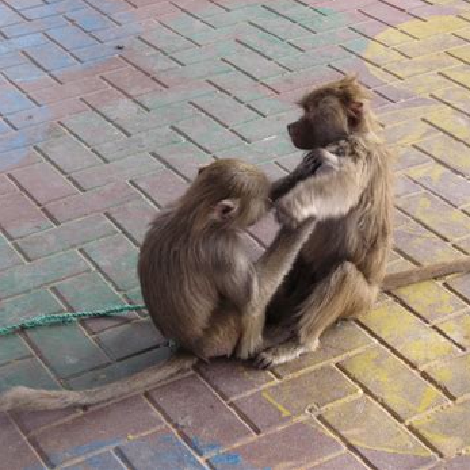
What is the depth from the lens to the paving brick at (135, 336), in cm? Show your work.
Edges: (101, 347), (157, 330)
Actual span across the view ~ 26.8 cm
Span in pixels = sqrt((157 - 101)**2 + (347 - 330)**2) = 59 px
Focal length ~ 1020 px
Depth = focal length * actual span / span in pixels = 1020 * 26.8 / 59 = 463.3 cm
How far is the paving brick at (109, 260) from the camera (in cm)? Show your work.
Edges: (91, 242), (138, 288)
Actual span across the view ~ 33.7 cm
Span in pixels = sqrt((138 - 91)**2 + (288 - 242)**2) = 66 px
Depth = focal length * actual span / span in pixels = 1020 * 33.7 / 66 = 520.8 cm
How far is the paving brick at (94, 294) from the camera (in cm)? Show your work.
Edges: (58, 299), (139, 289)
Actual span across the view ~ 39.0 cm
Span in pixels = sqrt((139 - 58)**2 + (299 - 289)**2) = 82 px
Depth = focal length * actual span / span in pixels = 1020 * 39.0 / 82 = 485.1 cm
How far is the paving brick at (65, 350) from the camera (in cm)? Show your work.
Edges: (23, 334), (107, 361)
Actual span across the view ~ 39.6 cm
Span in pixels = sqrt((107 - 23)**2 + (361 - 334)**2) = 88 px
Depth = focal length * actual span / span in pixels = 1020 * 39.6 / 88 = 459.0 cm
